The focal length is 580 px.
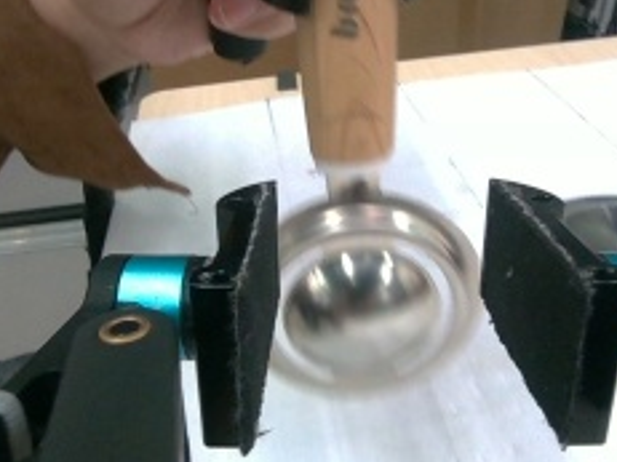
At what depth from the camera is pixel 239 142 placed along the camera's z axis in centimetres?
47.9

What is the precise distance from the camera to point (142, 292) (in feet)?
0.258

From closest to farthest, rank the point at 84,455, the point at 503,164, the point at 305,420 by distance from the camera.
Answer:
the point at 84,455, the point at 305,420, the point at 503,164

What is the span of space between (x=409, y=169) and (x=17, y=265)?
1.415m

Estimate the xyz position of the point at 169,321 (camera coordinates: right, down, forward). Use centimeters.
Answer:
(-1.7, 1.1, 7.1)

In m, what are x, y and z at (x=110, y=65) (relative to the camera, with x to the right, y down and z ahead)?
(-0.091, -0.077, 0.267)

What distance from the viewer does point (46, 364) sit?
72 mm

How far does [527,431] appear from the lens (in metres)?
0.254

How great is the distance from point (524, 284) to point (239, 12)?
152 mm

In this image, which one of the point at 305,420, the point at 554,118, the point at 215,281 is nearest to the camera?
the point at 215,281

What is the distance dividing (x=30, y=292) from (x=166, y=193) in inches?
47.70

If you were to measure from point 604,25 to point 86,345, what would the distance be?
216.6cm

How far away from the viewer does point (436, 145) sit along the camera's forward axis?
0.452 metres

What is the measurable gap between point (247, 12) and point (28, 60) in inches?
4.52

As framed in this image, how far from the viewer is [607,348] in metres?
0.074

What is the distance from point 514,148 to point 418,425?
0.260 meters

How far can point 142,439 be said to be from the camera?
0.053 meters

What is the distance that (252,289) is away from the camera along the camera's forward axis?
0.082 metres

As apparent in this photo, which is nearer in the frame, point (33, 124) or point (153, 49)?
point (153, 49)

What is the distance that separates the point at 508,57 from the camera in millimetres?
614

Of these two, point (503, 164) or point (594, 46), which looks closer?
point (503, 164)

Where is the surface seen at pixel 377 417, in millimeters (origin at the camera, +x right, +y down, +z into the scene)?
(32, 84, 265)

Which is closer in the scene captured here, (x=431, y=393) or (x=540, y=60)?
(x=431, y=393)
